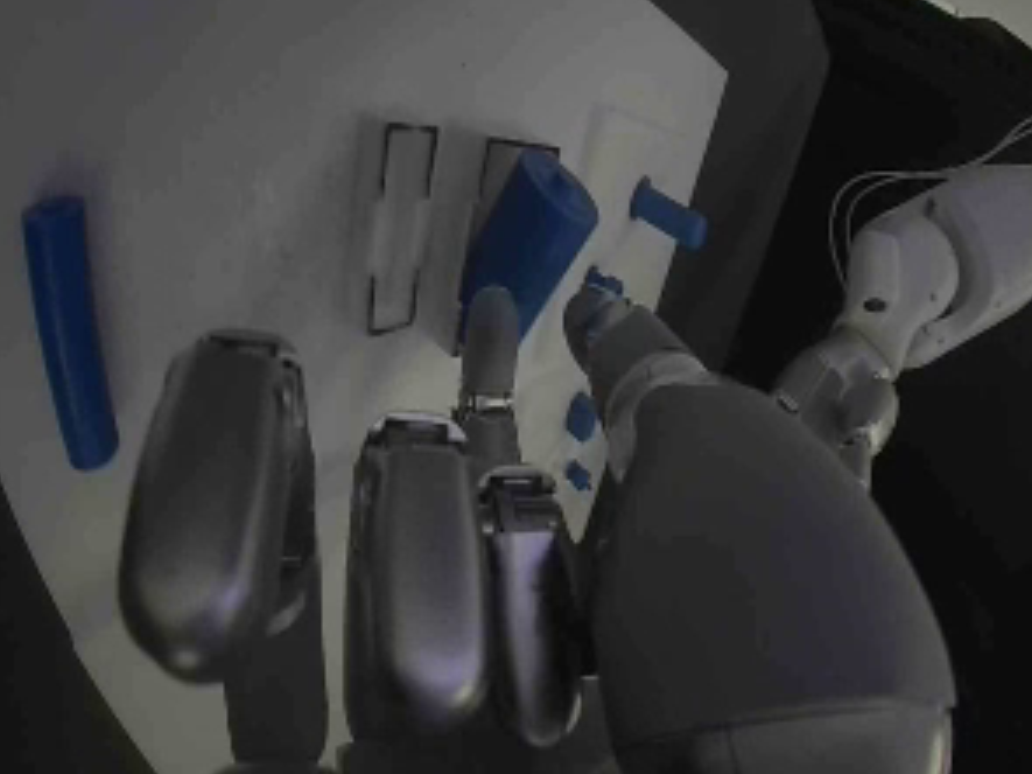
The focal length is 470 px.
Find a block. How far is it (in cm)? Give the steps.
Position in the image: (519, 222)
Edge pixels: (485, 221), (565, 265)
Span in the image = √((565 - 485)² + (265 - 221)²) = 91 px
True span ≈ 3.0 cm
Distance from the camera = focal length × true span / span in the image = 470 × 3.0 / 91 = 15.5 cm
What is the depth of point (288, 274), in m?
0.12
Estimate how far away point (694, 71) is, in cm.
26.5
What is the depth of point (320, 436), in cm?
15.7
